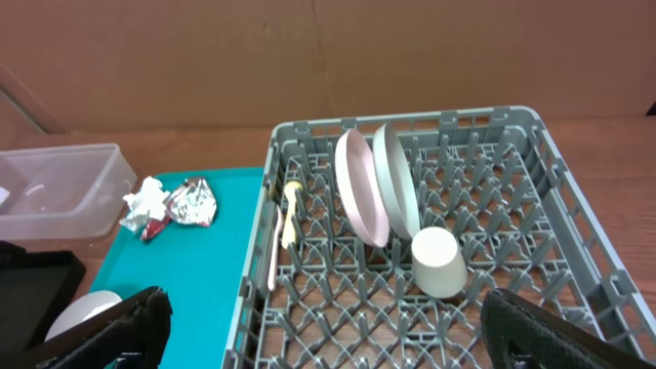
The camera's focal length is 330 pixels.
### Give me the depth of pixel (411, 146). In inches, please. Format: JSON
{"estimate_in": 26.2}

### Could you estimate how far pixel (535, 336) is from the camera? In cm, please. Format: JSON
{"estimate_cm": 7.2}

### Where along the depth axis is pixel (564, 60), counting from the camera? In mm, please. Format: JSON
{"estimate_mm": 620}

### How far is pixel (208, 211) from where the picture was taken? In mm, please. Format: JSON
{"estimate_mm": 649}

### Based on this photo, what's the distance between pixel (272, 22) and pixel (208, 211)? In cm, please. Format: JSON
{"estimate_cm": 38.5}

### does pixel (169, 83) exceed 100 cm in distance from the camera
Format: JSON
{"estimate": false}

